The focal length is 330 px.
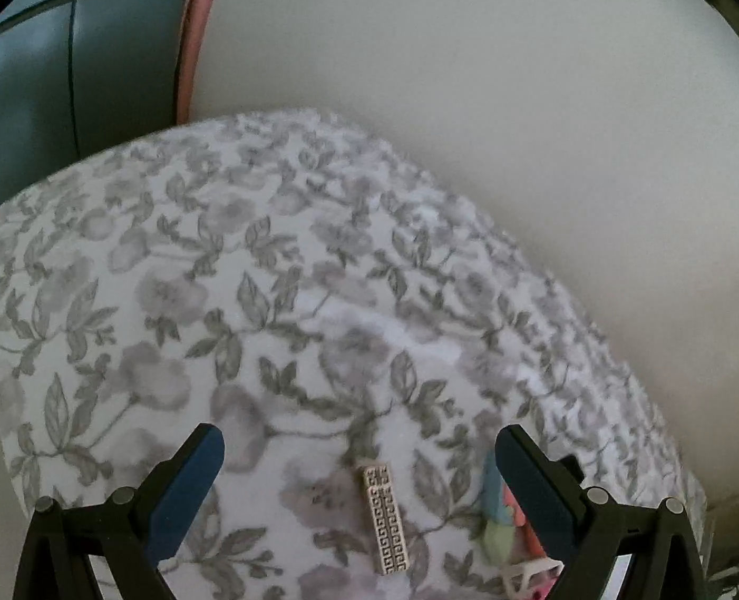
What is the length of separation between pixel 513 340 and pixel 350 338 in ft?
0.646

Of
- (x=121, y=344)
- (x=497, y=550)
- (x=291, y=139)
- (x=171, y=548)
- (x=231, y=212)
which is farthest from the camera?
(x=291, y=139)

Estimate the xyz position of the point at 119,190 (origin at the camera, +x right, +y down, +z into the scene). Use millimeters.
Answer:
(-311, -149, 304)

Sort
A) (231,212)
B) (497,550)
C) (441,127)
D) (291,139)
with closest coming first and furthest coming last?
(497,550), (231,212), (291,139), (441,127)

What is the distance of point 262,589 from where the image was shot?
13.4 cm

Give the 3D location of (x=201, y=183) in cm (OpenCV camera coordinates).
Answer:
(-20.8, -15.2, 35.1)

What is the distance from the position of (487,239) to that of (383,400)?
327 mm

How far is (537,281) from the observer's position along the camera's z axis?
449mm

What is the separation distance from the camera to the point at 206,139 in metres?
0.424

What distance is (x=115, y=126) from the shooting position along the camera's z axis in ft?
2.576

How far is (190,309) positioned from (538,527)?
0.274 meters

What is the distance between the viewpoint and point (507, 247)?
18.85 inches

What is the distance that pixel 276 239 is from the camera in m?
0.326

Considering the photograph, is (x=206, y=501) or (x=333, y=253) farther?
(x=333, y=253)

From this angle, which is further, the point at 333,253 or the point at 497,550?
the point at 333,253

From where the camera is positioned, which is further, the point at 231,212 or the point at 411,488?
the point at 231,212

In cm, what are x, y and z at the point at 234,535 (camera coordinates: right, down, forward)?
(-8.6, 14.8, 15.2)

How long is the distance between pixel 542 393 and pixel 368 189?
347mm

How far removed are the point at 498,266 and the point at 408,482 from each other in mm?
324

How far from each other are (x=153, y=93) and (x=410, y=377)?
1346 millimetres

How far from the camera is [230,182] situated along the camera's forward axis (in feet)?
1.206

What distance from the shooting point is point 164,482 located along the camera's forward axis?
63 millimetres

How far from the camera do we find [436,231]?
1.420 ft
